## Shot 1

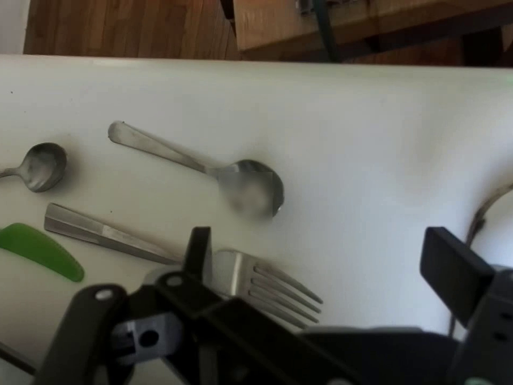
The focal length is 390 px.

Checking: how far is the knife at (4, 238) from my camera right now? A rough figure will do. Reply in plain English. Its depth is about 29 cm.
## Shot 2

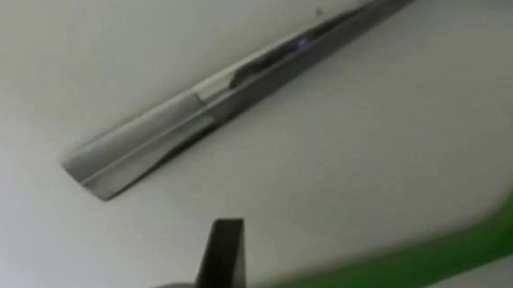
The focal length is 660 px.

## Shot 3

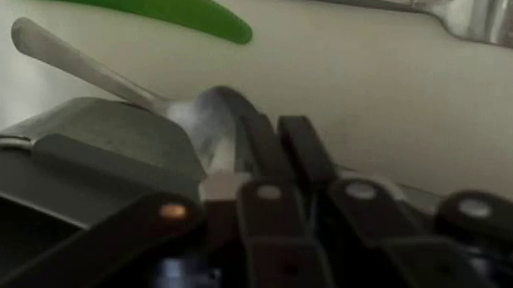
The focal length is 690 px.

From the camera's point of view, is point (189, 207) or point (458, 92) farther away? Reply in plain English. That's point (458, 92).
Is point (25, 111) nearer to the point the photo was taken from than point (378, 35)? no
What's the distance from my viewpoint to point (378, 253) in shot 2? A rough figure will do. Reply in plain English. 18 cm.
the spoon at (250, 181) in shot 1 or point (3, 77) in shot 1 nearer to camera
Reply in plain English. The spoon at (250, 181) in shot 1 is in front.
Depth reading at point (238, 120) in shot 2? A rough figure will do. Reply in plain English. That's 16 cm.
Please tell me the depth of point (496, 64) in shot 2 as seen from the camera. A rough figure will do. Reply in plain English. Roughly 14 cm.
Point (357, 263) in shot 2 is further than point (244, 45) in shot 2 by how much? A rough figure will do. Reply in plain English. 4 cm more distance.
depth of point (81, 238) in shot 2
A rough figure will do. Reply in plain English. Roughly 19 cm from the viewpoint.
